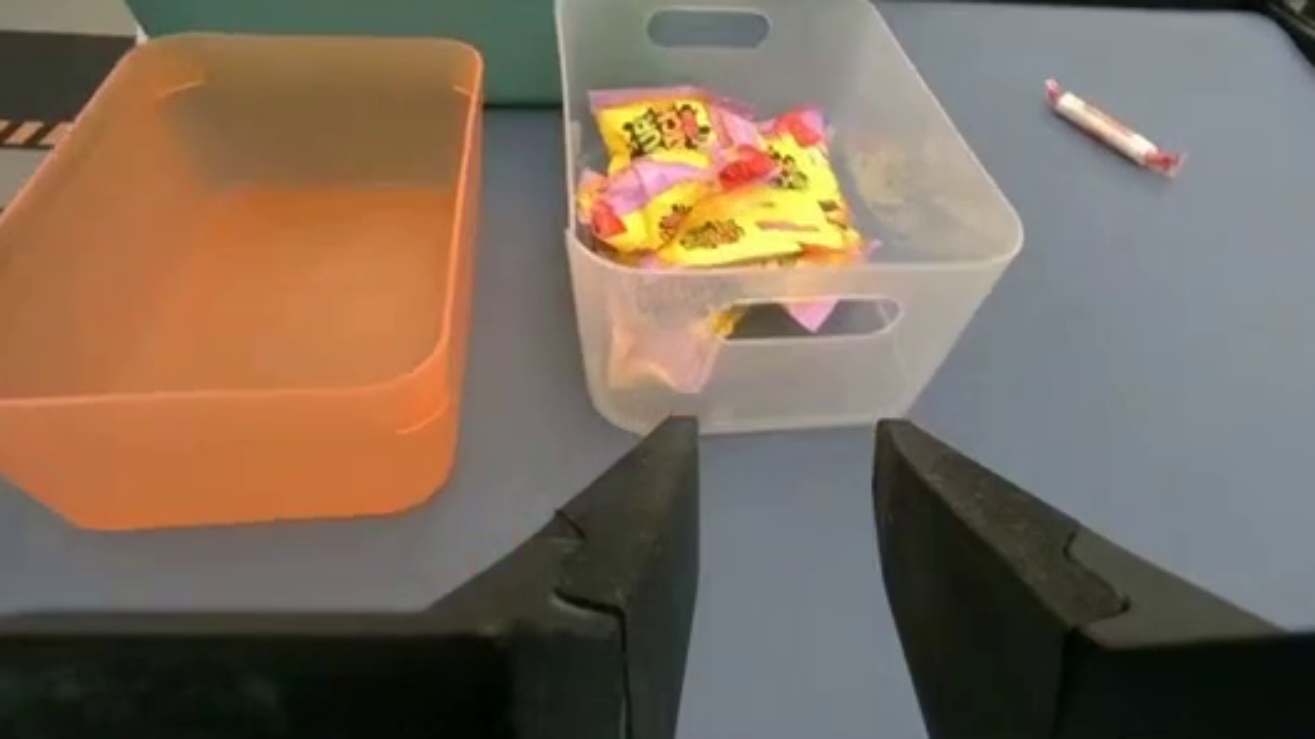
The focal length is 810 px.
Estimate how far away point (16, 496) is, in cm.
23.7
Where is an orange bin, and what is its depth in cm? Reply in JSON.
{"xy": [195, 324], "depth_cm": 29.0}
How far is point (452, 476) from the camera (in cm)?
25.6
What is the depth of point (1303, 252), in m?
0.397
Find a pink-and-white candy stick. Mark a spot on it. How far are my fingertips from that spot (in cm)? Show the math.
Where the fingertips would meet: at (795, 444), depth: about 10.9 cm
Pink-and-white candy stick: at (1069, 105), depth: about 46.5 cm
Forward = object depth - fingertip depth = 46.5 - 10.9 = 35.6 cm
Right of the fingertips: about 19.4 cm
Down from the fingertips: about -13.5 cm
Straight-line distance = sqrt(forward^2 + right^2 + down^2) = sqrt(35.6^2 + 19.4^2 + (-13.5)^2) = 42.7 cm
